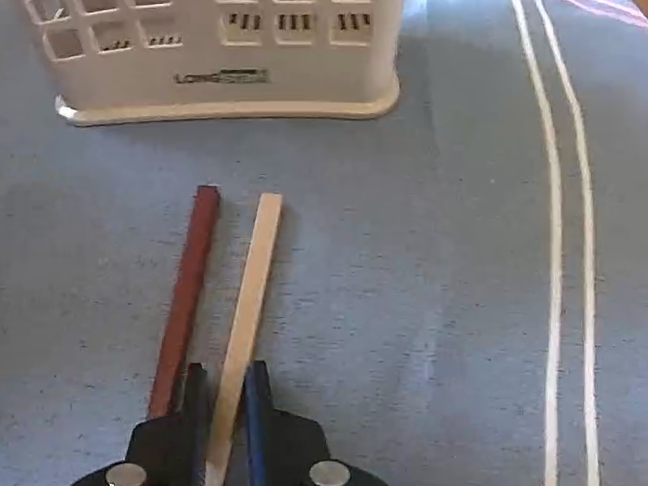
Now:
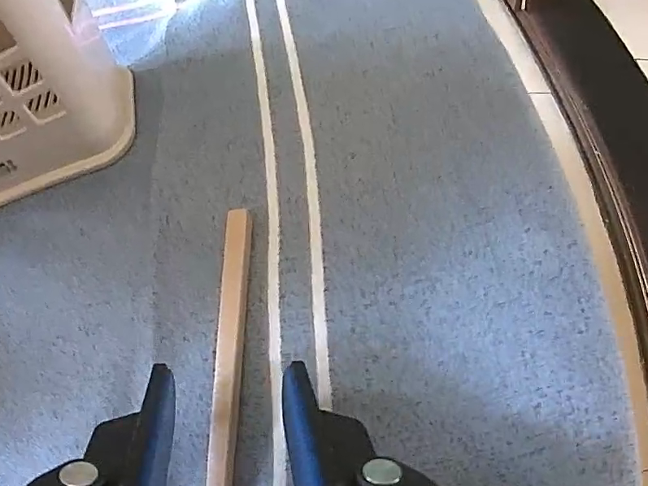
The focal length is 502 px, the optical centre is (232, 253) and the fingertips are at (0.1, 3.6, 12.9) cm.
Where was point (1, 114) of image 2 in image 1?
[300, 14]
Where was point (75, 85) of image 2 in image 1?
[393, 21]
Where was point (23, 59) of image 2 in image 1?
out of view
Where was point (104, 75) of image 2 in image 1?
[394, 25]
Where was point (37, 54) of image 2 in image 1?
out of view
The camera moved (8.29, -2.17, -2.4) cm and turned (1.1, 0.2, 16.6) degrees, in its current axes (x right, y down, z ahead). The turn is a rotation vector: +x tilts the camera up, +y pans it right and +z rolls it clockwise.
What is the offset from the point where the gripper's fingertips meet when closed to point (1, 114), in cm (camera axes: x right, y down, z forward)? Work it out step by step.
Match in image 1: (300, 14)
Lens distortion: too large to triangulate
Depth ≈ 16.4 cm
Right of the camera ≈ -8.4 cm
Down from the camera ≈ -5.1 cm
From the fingertips = (right, down, depth) − fingertips = (-8.4, -5.1, 16.4) − (0.1, 3.6, 12.9) = (-8.5, -8.7, 3.5) cm
Between the fingers? no
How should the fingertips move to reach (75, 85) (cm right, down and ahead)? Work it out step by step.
Match in image 1: (393, 21)
Lens distortion: too large to triangulate
Depth ≈ 16.6 cm
Right of the camera ≈ -5.6 cm
Down from the camera ≈ -6.0 cm
From the fingertips = (right, down, depth) − fingertips = (-5.6, -6.0, 16.6) − (0.1, 3.6, 12.9) = (-5.7, -9.6, 3.7) cm
Between the fingers? no
